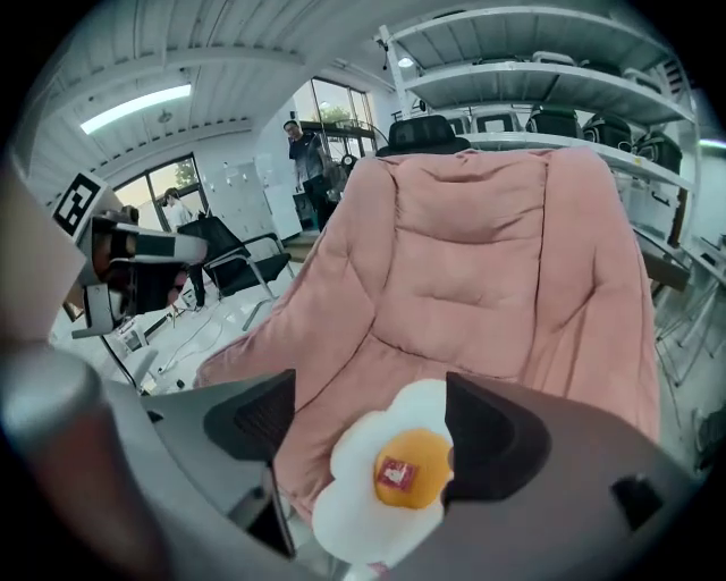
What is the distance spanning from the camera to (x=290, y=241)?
126.12 inches

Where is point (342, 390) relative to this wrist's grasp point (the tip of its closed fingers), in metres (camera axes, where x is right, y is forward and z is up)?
(-0.046, 0.210, -0.153)

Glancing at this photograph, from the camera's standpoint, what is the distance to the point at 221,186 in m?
2.053

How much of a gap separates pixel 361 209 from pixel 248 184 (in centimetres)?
330.6

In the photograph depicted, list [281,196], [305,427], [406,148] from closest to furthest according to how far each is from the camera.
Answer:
[305,427], [406,148], [281,196]

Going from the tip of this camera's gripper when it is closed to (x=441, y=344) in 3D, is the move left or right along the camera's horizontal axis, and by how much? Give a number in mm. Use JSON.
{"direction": "right", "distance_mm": 175}

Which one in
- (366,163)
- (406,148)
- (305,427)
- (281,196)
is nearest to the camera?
(305,427)

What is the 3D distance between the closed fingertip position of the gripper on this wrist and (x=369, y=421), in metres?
0.249

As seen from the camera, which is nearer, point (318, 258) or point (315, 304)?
point (315, 304)

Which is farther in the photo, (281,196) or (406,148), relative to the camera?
(281,196)

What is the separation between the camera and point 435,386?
0.957 feet

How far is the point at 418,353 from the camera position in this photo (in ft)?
1.271

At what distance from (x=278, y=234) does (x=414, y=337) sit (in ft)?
11.284

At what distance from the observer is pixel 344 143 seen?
4.479m

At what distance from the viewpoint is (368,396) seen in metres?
0.313

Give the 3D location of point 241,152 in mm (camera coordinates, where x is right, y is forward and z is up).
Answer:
(-2478, 2354, 2671)

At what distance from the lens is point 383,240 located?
1.404ft

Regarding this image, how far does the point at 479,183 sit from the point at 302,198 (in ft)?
13.183

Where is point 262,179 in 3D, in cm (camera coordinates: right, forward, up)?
(-200.5, 264.0, 208.5)

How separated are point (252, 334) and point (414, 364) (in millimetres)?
345

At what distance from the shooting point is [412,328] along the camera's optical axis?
1.300ft

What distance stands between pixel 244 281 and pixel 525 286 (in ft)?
4.586

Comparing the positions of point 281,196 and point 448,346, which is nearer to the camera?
point 448,346

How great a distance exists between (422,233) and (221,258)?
1158 millimetres

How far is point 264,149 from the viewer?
267.0 cm

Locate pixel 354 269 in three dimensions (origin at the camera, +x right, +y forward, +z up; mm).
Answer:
(-33, 416, 48)

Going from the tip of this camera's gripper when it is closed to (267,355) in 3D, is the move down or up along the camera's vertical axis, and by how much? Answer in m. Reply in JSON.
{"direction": "down", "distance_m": 0.063}
